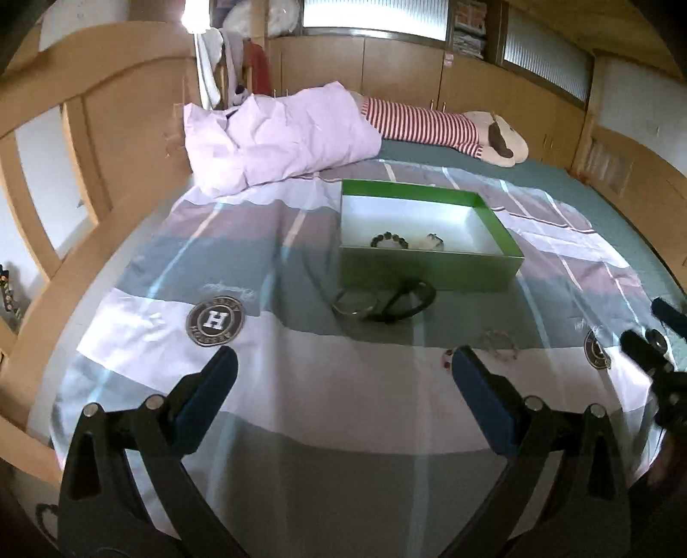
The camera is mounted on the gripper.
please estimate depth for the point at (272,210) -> 49 centimetres.
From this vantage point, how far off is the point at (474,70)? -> 90 centimetres.
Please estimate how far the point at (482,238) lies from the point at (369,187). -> 23 centimetres.
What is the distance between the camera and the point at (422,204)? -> 49 centimetres.
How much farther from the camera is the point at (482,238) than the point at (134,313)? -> 15 centimetres.
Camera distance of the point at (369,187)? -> 47 centimetres.
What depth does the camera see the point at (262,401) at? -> 23 centimetres.
